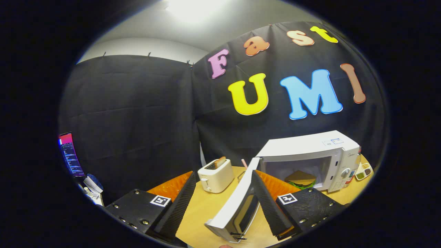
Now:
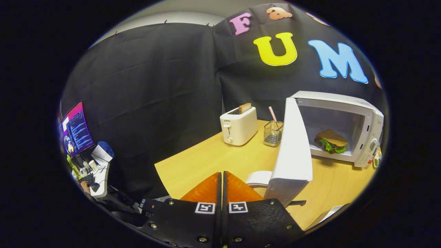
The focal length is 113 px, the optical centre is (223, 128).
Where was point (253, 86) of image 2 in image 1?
[228, 135]
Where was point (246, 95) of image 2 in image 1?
[222, 144]
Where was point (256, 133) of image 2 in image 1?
[232, 181]
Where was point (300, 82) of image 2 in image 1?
[271, 129]
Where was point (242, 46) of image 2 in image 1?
[217, 92]
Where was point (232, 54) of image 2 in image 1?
[208, 102]
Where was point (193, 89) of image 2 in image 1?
[172, 138]
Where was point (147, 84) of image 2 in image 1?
[129, 131]
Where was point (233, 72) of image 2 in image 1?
[209, 120]
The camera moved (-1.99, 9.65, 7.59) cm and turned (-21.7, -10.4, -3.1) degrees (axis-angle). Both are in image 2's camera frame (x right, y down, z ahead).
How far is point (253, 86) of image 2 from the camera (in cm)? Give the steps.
Same point in image 1: (228, 135)
Lens distortion: too large to triangulate
Depth by eye: about 78.9 cm
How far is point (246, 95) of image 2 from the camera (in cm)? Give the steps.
Same point in image 1: (222, 144)
Lens distortion: too large to triangulate
Depth by eye: about 87.7 cm
